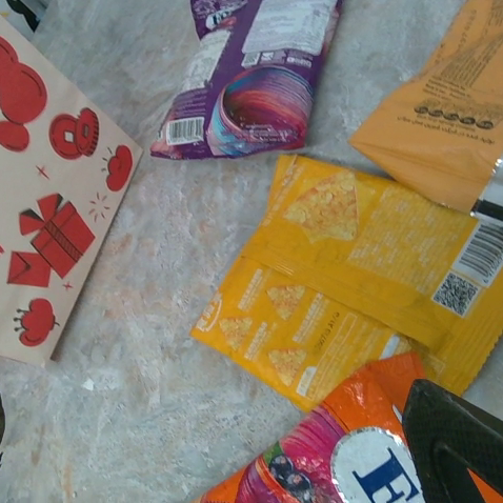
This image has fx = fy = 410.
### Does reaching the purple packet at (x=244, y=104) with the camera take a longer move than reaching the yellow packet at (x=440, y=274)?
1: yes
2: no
1

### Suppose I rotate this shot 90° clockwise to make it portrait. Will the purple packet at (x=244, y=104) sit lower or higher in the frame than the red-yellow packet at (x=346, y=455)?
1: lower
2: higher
2

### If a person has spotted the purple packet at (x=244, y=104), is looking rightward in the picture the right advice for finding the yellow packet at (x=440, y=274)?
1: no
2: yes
2

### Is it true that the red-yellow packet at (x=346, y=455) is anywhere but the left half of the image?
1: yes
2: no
1

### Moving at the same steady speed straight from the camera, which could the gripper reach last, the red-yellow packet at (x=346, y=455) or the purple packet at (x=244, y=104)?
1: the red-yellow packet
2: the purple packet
2

